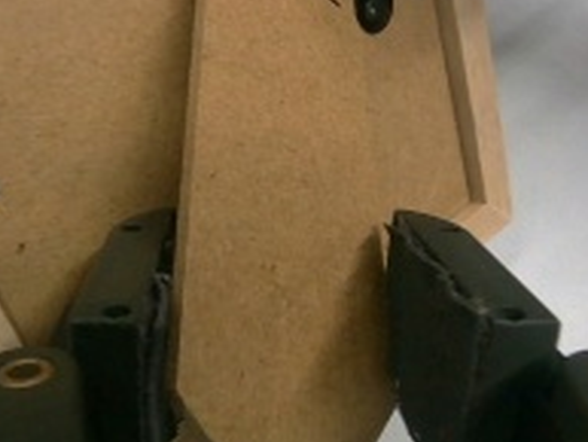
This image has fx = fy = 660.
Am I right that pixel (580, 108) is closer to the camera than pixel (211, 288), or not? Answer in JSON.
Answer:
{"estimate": false}
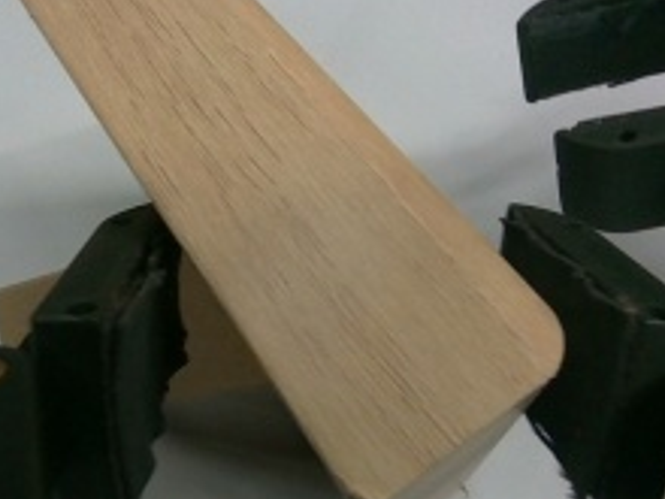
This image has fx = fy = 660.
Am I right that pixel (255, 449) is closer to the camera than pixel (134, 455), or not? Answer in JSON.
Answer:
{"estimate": false}
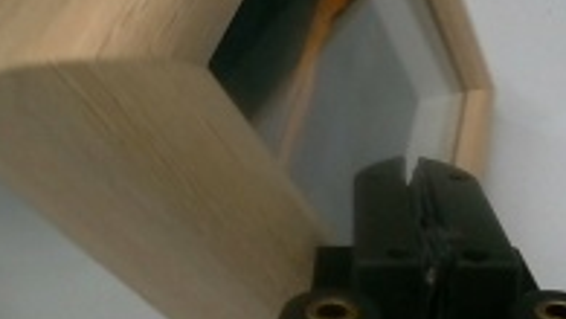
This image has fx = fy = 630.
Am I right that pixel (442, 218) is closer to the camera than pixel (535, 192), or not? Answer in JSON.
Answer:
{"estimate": true}
